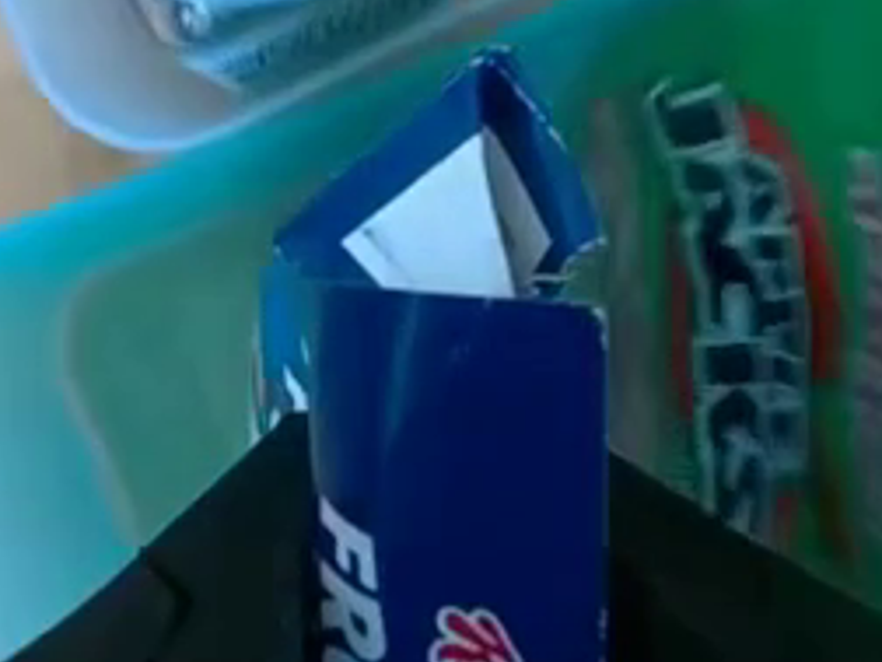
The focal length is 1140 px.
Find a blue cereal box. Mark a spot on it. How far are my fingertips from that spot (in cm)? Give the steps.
Where the fingertips would meet: at (434, 465), depth ≈ 10.9 cm
Blue cereal box: at (425, 345), depth ≈ 7.1 cm
Forward = object depth - fingertip depth = 7.1 - 10.9 = -3.8 cm
Right of the fingertips ≈ -0.4 cm
Down from the fingertips ≈ -1.4 cm
Total distance = sqrt(forward^2 + right^2 + down^2) = sqrt((-3.8)^2 + (-0.4)^2 + (-1.4)^2) = 4.1 cm
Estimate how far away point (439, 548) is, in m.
0.071
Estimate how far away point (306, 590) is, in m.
0.079
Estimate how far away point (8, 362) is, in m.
0.217
